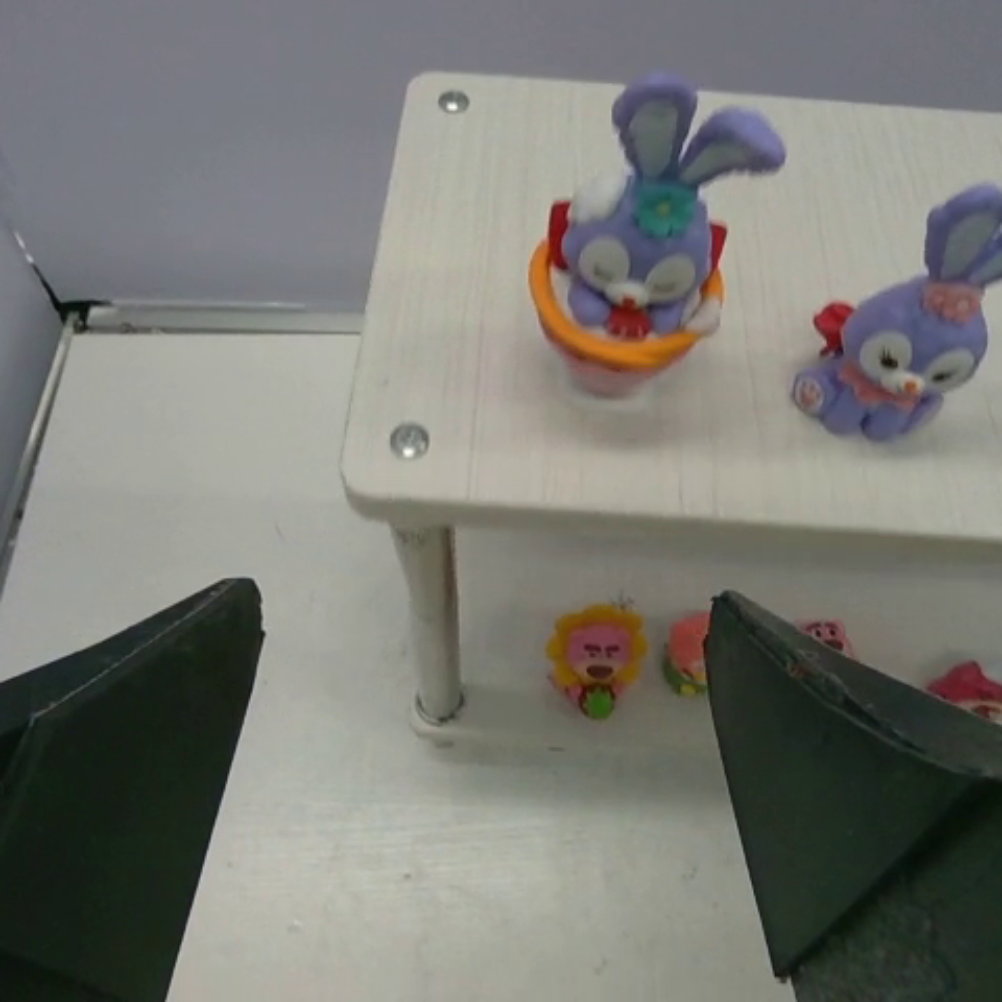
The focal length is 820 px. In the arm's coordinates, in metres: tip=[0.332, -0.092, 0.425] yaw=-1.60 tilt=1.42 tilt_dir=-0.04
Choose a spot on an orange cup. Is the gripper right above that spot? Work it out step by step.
Orange cup: at (625, 337)
Spot straight below the gripper: (461, 874)
Offset right in the picture ≈ 0.036 m
Offset up in the picture ≈ 0.086 m
Picture right, in the arm's axes = (cos(yaw), sin(yaw)) = (cos(-1.60), sin(-1.60)) = (-0.029, -1.000)
Picture up, in the arm's axes = (-sin(yaw), cos(yaw)) = (1.000, -0.029)
Move = offset right × picture right + offset up × picture up = 0.036 × (-0.029, -1.000) + 0.086 × (1.000, -0.029) = (0.085, -0.038) m
New position = tip + move = (0.332, -0.092) + (0.085, -0.038) = (0.417, -0.130) m
Distance to move = √(0.085² + (-0.038)²) = 0.093 m
Lined up (within 0.02 m)? 0.093 ≥ 0.02, so no
